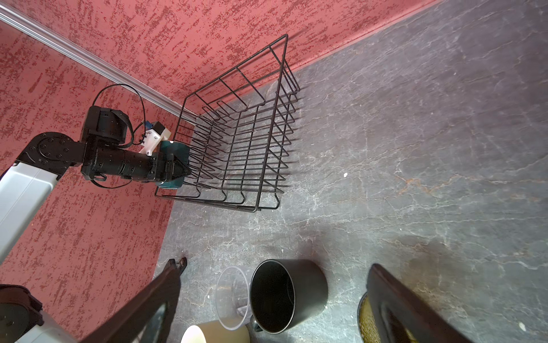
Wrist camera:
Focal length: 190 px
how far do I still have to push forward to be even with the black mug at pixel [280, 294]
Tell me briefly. Estimated 140 mm.
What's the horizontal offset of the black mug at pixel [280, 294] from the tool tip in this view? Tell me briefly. About 15 mm right.
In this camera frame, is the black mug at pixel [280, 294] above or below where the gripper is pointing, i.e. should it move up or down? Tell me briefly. Down, in the image.
